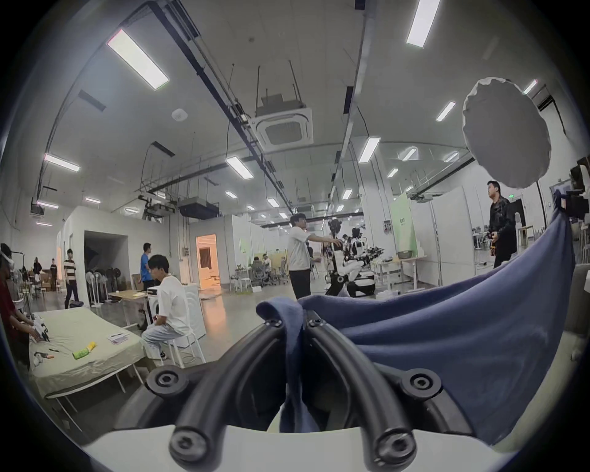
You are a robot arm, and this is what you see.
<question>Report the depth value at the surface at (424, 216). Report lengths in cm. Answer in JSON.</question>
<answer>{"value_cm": 305.3}</answer>
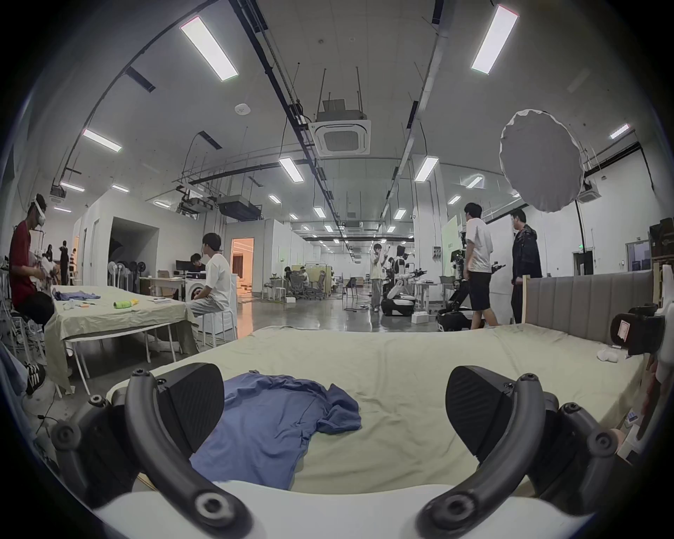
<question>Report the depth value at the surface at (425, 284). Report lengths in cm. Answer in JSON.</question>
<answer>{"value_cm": 379.1}</answer>
